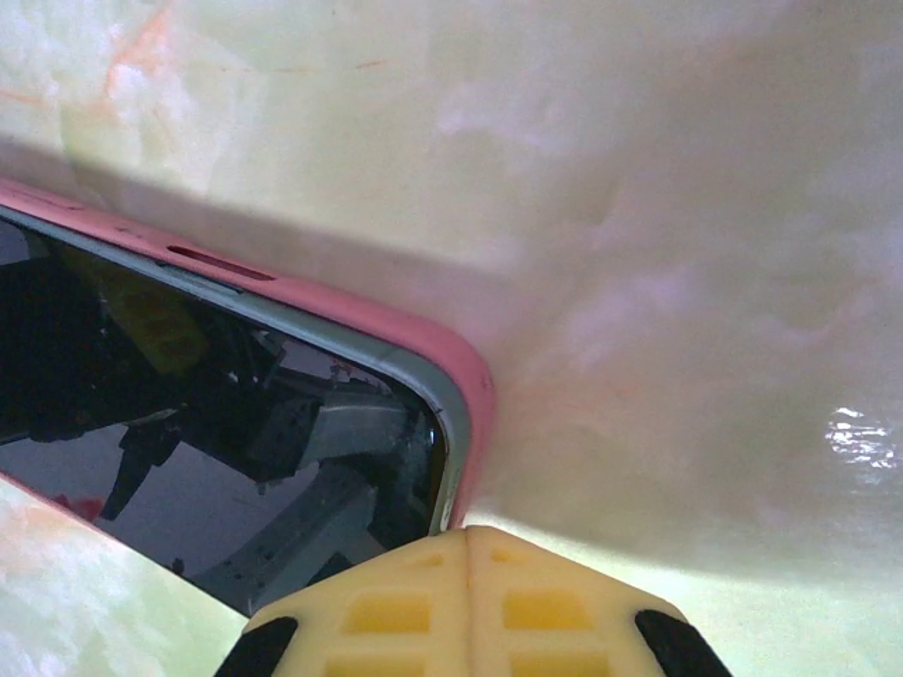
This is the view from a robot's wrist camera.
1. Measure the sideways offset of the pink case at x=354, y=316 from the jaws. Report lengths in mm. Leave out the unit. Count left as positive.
+18
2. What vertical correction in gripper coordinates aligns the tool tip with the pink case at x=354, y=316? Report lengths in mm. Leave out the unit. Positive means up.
+38
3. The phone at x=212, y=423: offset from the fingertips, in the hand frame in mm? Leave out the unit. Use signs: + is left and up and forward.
(+47, +15, +17)
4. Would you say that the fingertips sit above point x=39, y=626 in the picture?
yes
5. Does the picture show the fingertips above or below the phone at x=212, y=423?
below
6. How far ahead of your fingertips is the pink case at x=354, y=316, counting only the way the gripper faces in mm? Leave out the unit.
13
